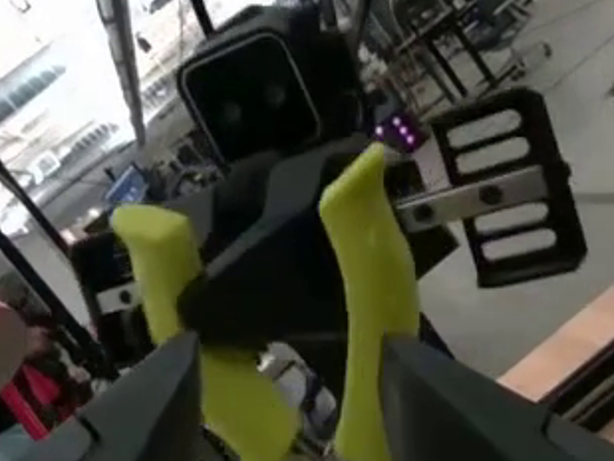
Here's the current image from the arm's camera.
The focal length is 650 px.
In the real scene, the point at x=533, y=434 and the point at x=551, y=100 are separated by five thousand ninety-six millimetres, point to point.
In the real scene, the point at x=245, y=173 and the point at x=261, y=271 are separated by sixty-five millimetres, point to point.
In the real scene, the point at x=80, y=76 and the point at x=434, y=289 are separated by two thousand nine hundred fifty-seven millimetres, point to point.
